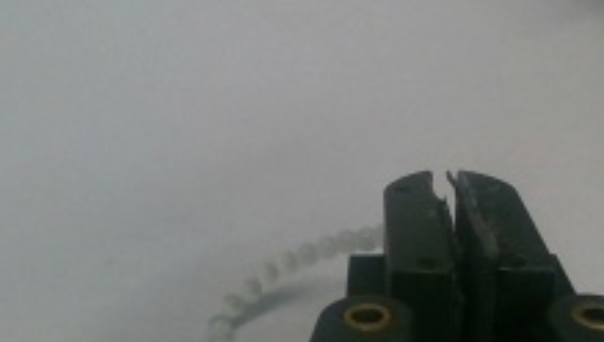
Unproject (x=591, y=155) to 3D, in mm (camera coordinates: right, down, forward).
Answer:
(97, -5, 190)

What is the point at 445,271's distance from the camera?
0.078 metres

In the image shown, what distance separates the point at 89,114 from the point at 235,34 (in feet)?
0.188

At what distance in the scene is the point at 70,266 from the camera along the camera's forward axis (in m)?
0.163

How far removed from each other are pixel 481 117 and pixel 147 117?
0.108 meters

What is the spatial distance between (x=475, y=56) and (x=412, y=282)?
0.520ft

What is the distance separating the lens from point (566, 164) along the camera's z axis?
188 mm

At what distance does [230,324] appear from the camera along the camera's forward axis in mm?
153

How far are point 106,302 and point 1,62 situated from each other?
0.096m

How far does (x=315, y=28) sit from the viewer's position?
0.732 ft

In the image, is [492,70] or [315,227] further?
[492,70]

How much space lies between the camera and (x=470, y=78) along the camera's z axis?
211mm

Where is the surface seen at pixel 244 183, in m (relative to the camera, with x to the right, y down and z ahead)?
(-0.016, 0.004, 0.181)

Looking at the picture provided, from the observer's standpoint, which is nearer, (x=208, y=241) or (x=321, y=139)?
(x=208, y=241)

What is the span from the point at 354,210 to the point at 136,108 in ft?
0.250

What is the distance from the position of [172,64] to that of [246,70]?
0.024 m

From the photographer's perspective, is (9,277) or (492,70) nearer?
(9,277)

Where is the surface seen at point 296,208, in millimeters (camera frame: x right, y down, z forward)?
(-1, 11, 175)

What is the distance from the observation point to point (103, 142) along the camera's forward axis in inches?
7.45

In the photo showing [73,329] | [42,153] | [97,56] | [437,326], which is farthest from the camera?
[97,56]

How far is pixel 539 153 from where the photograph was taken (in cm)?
19.0

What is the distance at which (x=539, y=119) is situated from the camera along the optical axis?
19.9cm

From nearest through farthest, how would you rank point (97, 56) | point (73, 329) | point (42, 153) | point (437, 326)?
point (437, 326) → point (73, 329) → point (42, 153) → point (97, 56)
